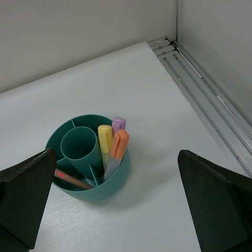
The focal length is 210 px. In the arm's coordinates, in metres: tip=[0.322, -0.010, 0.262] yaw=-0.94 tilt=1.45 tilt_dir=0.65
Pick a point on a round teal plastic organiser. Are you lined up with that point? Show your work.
Round teal plastic organiser: at (102, 191)
Spot straight below the gripper: (145, 218)
Error right in the image: about -0.061 m
Error up in the image: about 0.031 m
Image right, in the arm's axes = (cos(yaw), sin(yaw)) = (cos(-0.94), sin(-0.94)) = (0.590, -0.808)
Image up, in the arm's axes = (-sin(yaw), cos(yaw)) = (0.808, 0.590)
Move = error right * image right + error up * image up = -0.061 * (0.590, -0.808) + 0.031 * (0.808, 0.590) = (-0.011, 0.068) m
Target = tip + move = (0.322, -0.010) + (-0.011, 0.068) = (0.311, 0.058) m
Length of the move = sqrt((-0.011)^2 + 0.068^2) = 0.069 m
Lined up (within 0.02 m)? 0.069 >= 0.02, so no
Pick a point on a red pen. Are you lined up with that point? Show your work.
Red pen: at (71, 179)
Spot straight below the gripper: (145, 218)
Error right in the image: about -0.114 m
Error up in the image: about 0.052 m
Image right, in the arm's axes = (cos(yaw), sin(yaw)) = (cos(-0.94), sin(-0.94)) = (0.590, -0.808)
Image up, in the arm's axes = (-sin(yaw), cos(yaw)) = (0.808, 0.590)
Move = error right * image right + error up * image up = -0.114 * (0.590, -0.808) + 0.052 * (0.808, 0.590) = (-0.025, 0.123) m
Target = tip + move = (0.322, -0.010) + (-0.025, 0.123) = (0.297, 0.113) m
Length of the move = sqrt((-0.025)^2 + 0.123^2) = 0.126 m
Lined up (within 0.02 m)? 0.126 >= 0.02, so no
